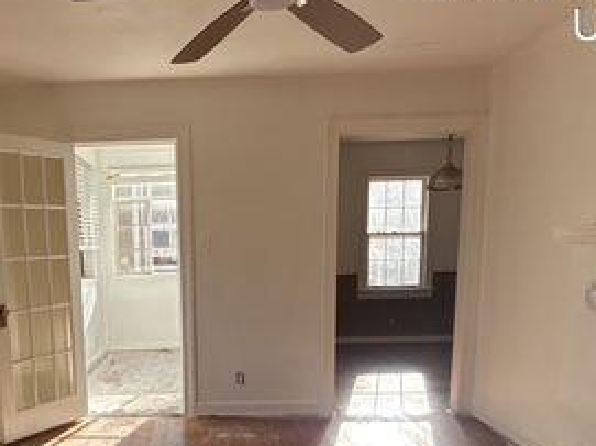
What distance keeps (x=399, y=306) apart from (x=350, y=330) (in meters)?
0.65

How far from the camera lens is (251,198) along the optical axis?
420 cm

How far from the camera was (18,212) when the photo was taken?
3504 millimetres

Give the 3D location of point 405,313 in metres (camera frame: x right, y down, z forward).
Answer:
(1.25, 1.17, 7.44)

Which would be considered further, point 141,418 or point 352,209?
point 352,209

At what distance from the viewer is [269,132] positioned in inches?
167

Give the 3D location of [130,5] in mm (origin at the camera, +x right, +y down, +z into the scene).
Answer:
(-801, -984, 2806)

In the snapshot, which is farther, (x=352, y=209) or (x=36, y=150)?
(x=352, y=209)

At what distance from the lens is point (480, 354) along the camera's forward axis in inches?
171

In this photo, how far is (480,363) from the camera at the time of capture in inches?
171

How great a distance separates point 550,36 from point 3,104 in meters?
3.36

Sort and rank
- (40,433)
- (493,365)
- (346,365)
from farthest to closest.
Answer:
(346,365) → (493,365) → (40,433)

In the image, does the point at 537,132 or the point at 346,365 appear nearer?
the point at 537,132

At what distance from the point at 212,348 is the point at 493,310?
1937 mm

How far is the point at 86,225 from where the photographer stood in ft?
19.0

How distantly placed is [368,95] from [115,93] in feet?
5.69

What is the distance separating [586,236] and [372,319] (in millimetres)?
4474

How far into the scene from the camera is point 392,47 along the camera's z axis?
3.83m

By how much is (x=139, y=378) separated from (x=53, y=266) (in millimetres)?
1834

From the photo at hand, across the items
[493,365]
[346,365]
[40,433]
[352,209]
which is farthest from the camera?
[352,209]

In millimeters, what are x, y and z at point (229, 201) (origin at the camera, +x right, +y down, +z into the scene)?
(-511, -132, 4169)

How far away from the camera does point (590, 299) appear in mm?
3023

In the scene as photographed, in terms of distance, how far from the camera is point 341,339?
23.9 ft
